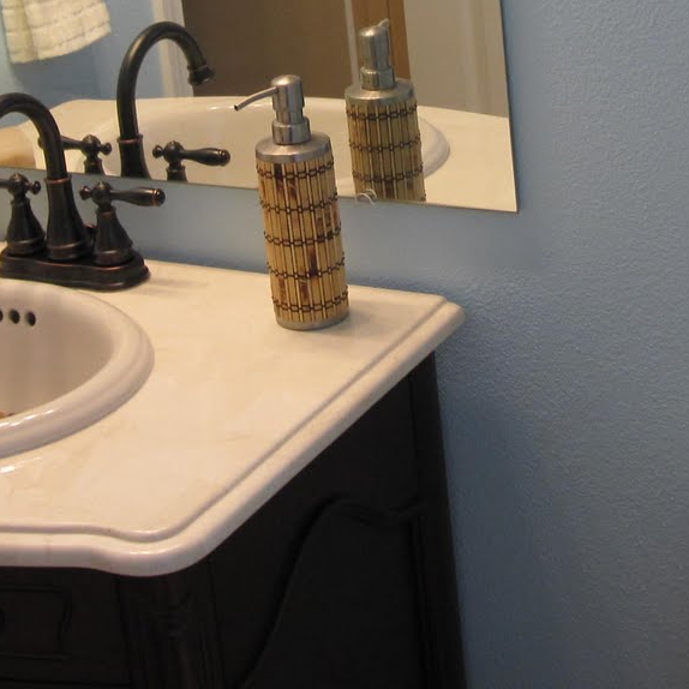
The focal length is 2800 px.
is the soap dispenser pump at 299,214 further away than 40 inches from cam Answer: yes
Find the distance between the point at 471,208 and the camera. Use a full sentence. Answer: The point at 471,208 sits 204.4 centimeters from the camera.
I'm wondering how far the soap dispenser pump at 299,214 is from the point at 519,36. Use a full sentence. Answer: From the point at 519,36 to the soap dispenser pump at 299,214 it is 20.2 centimeters.
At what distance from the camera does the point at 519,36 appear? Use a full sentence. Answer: The distance between the lens and the point at 519,36 is 200.2 centimeters.
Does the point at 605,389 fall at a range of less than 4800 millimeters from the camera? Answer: yes
